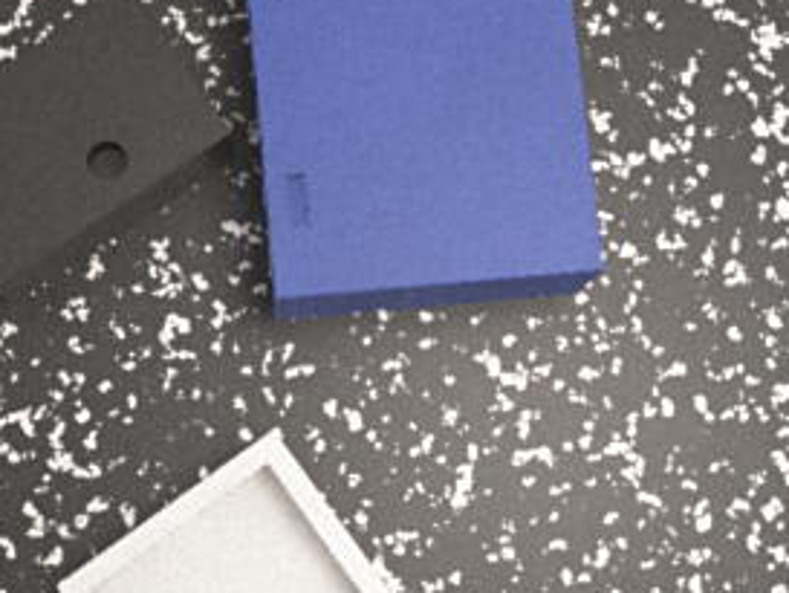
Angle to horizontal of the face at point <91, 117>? 0°
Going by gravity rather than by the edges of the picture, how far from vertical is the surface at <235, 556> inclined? 90°
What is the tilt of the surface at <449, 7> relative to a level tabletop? 0°
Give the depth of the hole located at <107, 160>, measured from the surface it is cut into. 1.0cm
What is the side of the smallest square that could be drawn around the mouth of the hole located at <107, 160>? 1.6cm
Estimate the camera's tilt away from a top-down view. 13°
